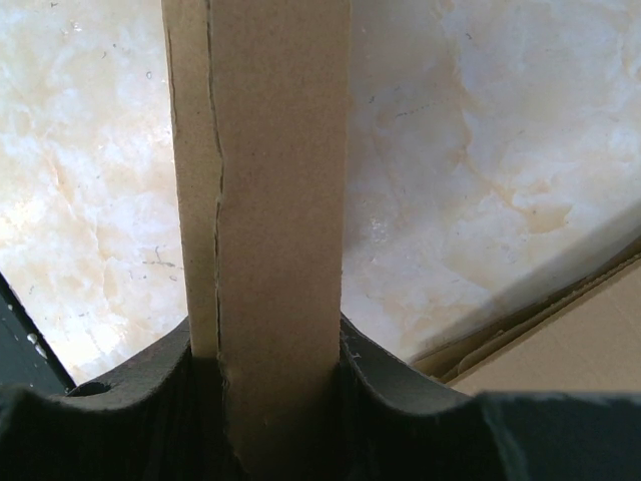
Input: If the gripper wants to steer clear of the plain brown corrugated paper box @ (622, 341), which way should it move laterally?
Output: left
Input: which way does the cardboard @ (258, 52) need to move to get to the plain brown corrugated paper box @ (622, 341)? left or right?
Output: right
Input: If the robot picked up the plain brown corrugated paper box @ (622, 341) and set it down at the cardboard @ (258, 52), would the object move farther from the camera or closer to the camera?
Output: closer
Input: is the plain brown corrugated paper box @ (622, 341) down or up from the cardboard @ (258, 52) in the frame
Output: down
